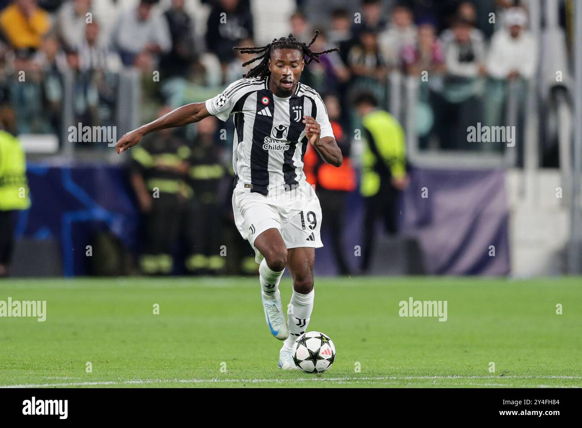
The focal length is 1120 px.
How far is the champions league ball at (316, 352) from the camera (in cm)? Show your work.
Opposite edges: (291, 352), (335, 352)
True span ≈ 31.2 cm
Span in the image = 335 - 291 = 44 px
Distance from the camera = focal length × true span / span in the image = 1120 × 31.2 / 44 = 794.2 cm
